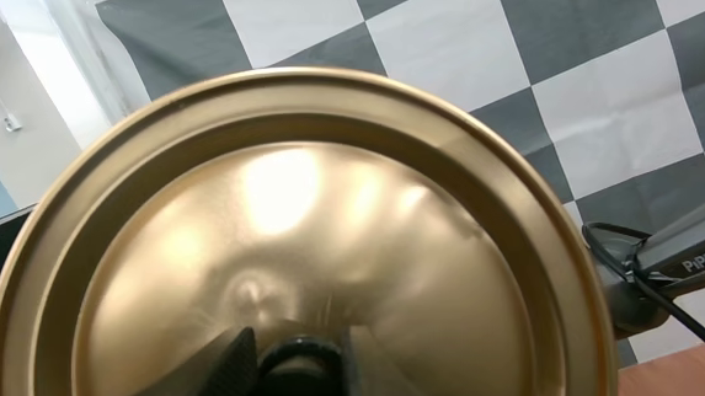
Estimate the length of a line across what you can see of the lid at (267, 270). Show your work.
Actual size ≈ 17.3 cm
Edge pixels: (16, 243), (604, 307)
Size in pixels = sqrt((604 - 16)^2 + (307 - 243)^2) = 591 px
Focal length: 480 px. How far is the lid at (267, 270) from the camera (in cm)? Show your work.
Depth = focal length * actual size / size in pixels = 480 * 17.3 / 591 = 14.1 cm
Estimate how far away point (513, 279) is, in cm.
14.7
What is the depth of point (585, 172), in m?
0.60
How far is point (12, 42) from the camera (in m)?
3.37
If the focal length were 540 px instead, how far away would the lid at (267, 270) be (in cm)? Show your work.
Depth = focal length * actual size / size in pixels = 540 * 17.3 / 591 = 15.8 cm
